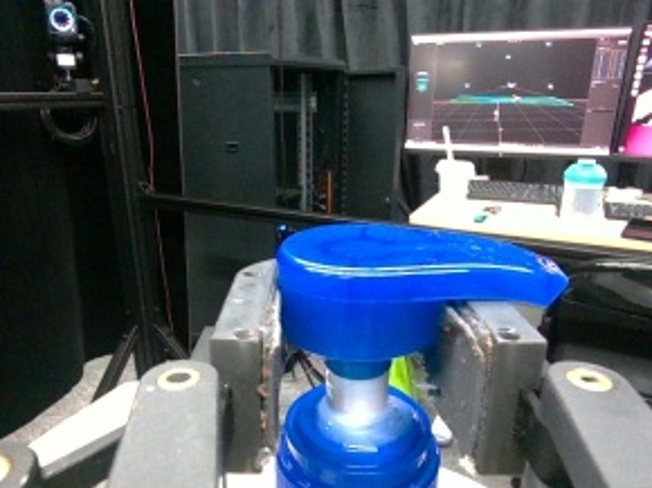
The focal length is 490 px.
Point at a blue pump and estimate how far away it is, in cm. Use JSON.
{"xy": [336, 297], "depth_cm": 8.4}
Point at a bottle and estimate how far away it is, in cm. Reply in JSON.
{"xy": [583, 174], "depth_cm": 110.6}
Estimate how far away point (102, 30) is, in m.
1.304
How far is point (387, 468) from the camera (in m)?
0.090
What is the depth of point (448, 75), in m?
1.506
